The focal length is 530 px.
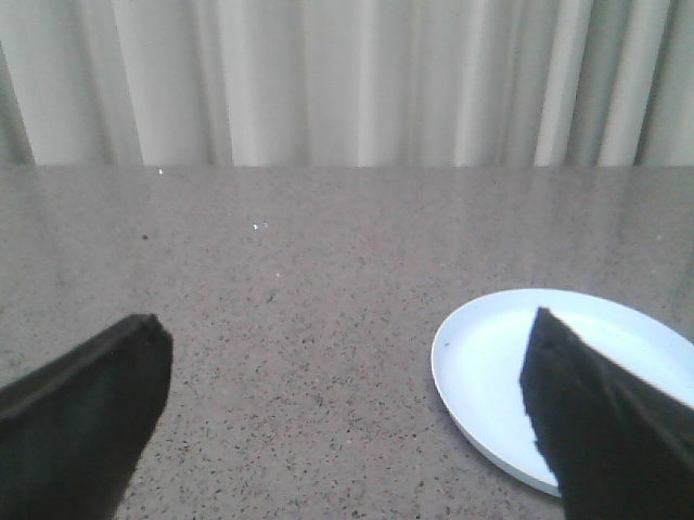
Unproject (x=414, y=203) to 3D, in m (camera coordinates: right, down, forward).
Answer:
(0.079, -0.039, 0.628)

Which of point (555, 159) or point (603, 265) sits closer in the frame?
point (603, 265)

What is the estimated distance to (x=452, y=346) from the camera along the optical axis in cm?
39.3

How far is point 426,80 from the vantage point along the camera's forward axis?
2.309ft

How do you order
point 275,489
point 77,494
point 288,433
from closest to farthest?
point 77,494 → point 275,489 → point 288,433

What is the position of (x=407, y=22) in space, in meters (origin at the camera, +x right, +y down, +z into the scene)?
(0.073, -0.266, 0.664)

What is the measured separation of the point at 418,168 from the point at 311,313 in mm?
350

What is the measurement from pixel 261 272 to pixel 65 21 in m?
0.46

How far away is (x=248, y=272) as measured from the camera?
19.74 inches

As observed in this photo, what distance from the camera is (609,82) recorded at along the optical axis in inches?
27.13

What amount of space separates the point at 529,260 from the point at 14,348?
1.464ft

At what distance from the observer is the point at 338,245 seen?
54.3 centimetres

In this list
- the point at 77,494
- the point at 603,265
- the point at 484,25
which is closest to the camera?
the point at 77,494

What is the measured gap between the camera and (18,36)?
68.2 cm

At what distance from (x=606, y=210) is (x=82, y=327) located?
0.54m

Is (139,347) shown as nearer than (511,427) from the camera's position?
Yes

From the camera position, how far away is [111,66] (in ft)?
2.31

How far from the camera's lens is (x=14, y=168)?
2.500 ft

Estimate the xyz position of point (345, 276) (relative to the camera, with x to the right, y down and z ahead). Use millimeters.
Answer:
(-2, 38, 490)

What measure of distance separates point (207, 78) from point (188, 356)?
1.439ft

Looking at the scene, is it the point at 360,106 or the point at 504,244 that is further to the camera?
the point at 360,106

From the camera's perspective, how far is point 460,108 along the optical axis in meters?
0.70
